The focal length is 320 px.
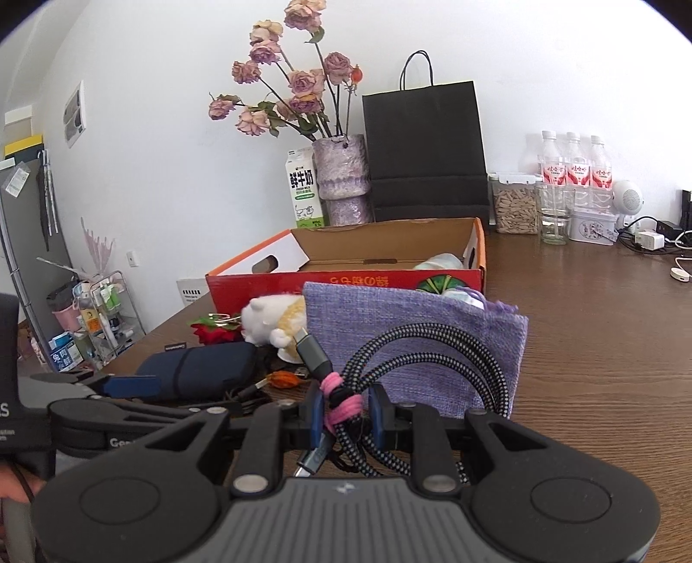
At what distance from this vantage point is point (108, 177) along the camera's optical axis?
4.047ft

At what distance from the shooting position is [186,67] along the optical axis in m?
0.800

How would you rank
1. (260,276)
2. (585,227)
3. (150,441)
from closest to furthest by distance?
(150,441)
(260,276)
(585,227)

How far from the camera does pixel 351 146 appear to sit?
0.665m

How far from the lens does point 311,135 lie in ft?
2.258

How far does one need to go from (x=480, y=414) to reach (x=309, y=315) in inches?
5.36

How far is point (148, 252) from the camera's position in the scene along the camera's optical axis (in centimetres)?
133.4

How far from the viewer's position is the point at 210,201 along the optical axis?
3.403 feet

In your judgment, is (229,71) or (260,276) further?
(229,71)

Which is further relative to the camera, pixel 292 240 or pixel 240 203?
pixel 240 203

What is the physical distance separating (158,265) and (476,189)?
1.386m

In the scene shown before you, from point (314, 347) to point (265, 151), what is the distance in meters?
0.906

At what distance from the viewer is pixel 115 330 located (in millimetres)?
1589

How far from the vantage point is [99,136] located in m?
1.138

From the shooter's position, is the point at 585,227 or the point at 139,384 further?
the point at 585,227

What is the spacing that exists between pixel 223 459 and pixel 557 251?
0.604 m

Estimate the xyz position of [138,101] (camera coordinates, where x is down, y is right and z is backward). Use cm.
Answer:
(-91.2, -89.9, -94.4)

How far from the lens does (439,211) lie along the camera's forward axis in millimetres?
651

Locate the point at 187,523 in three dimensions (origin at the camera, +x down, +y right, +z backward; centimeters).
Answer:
(3.5, -2.7, -4.1)

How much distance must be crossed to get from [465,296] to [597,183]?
60.3 centimetres

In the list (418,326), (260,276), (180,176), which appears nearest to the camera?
(418,326)

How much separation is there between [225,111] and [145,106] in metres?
0.712

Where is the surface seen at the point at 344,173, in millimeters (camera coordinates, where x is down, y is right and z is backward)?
(-319, -4, -692)
